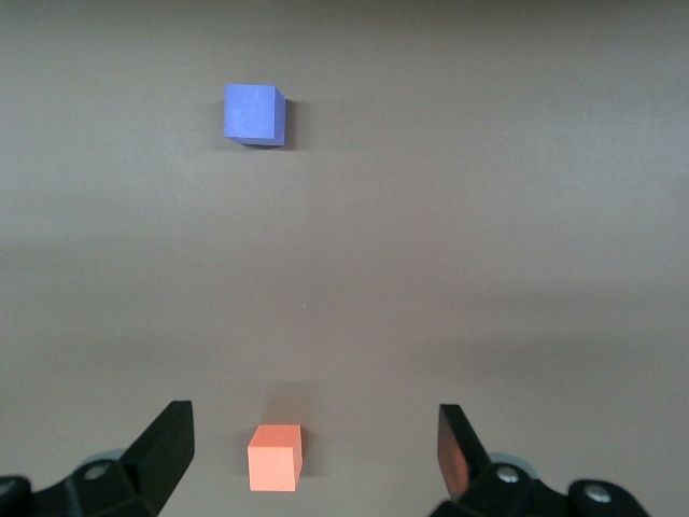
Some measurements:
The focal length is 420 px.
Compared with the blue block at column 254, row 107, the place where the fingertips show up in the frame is lower.
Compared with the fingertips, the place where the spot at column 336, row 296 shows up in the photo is higher.
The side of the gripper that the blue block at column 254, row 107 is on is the left.
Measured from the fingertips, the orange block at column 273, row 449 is 43.2 centimetres away.
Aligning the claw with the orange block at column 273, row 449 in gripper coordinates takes 8.2 centimetres left and 23.1 centimetres down.
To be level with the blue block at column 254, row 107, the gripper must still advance 34.5 centimetres.
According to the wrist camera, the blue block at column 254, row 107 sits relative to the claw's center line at 19.9 centimetres up.
